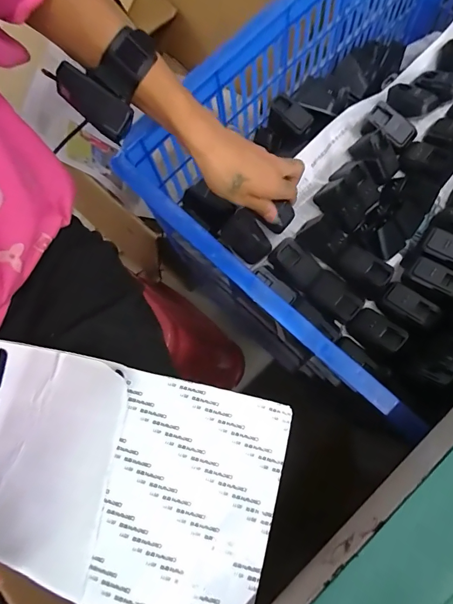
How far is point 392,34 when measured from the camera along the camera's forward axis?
2.276ft

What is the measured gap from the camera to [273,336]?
0.62m

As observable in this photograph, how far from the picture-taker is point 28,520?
31.0 cm

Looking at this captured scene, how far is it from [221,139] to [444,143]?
0.982 ft

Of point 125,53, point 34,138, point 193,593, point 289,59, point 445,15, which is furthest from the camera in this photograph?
point 445,15

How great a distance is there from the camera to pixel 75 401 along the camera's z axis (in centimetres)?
32.6

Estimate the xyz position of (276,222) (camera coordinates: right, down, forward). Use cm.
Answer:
(6.3, -9.5, 47.7)

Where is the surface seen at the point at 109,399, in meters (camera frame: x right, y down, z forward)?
(-0.090, 0.077, 0.309)

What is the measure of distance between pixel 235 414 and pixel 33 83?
76.0 cm

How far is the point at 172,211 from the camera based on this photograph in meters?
0.41

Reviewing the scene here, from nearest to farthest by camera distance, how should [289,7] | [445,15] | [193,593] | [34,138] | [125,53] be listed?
[193,593]
[125,53]
[34,138]
[289,7]
[445,15]

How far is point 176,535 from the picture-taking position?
0.28 metres

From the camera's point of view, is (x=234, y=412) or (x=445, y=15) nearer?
(x=234, y=412)

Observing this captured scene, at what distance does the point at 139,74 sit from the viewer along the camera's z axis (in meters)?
0.36

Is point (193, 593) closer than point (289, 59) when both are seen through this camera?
Yes

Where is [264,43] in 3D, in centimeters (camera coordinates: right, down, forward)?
(4.6, -30.1, 46.2)

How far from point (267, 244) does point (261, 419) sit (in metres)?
0.27

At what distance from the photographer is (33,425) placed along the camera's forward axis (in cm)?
33.4

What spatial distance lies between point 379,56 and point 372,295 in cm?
43.5

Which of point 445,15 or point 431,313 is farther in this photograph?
point 445,15

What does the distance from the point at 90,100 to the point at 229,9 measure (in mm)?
643

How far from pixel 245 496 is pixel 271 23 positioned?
0.49 metres

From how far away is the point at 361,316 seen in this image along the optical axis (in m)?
0.46
